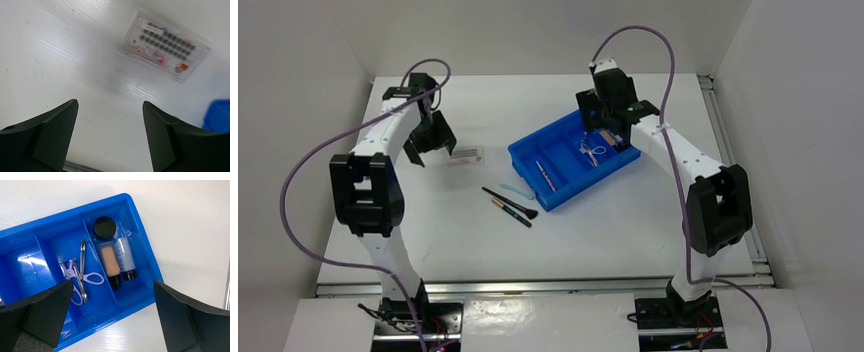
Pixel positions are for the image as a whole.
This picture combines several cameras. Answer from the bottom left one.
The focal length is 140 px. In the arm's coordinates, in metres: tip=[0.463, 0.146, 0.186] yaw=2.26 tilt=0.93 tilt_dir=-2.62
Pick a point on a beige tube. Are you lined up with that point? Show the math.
Beige tube: at (109, 263)
Going straight down, the gripper lands at: (101, 277)
Gap right in the image ~ 0.015 m
Gap up in the image ~ 0.028 m
Image right, in the arm's axes = (cos(yaw), sin(yaw)) = (cos(2.26), sin(2.26)) = (-0.636, 0.772)
Image up, in the arm's axes = (-sin(yaw), cos(yaw)) = (-0.772, -0.636)
Move = gap right * image right + gap up * image up = 0.015 * (-0.636, 0.772) + 0.028 * (-0.772, -0.636) = (-0.031, -0.006) m
Target = tip + move = (0.463, 0.146) + (-0.031, -0.006) = (0.432, 0.140) m
Distance to move = sqrt((-0.031)**2 + (-0.006)**2) = 0.032 m
Lined up (within 0.02 m)? 0.032 >= 0.02, so no
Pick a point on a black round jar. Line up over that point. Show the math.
Black round jar: at (105, 227)
Going straight down, the gripper lands at: (101, 277)
Gap right in the image ~ 0.007 m
Gap up in the image ~ 0.099 m
Image right, in the arm's axes = (cos(yaw), sin(yaw)) = (cos(2.26), sin(2.26)) = (-0.636, 0.772)
Image up, in the arm's axes = (-sin(yaw), cos(yaw)) = (-0.772, -0.636)
Move = gap right * image right + gap up * image up = 0.007 * (-0.636, 0.772) + 0.099 * (-0.772, -0.636) = (-0.081, -0.058) m
Target = tip + move = (0.463, 0.146) + (-0.081, -0.058) = (0.382, 0.088) m
Distance to move = sqrt((-0.081)**2 + (-0.058)**2) = 0.100 m
Lined up to begin with (within 0.02 m)? 0.100 >= 0.02, so no
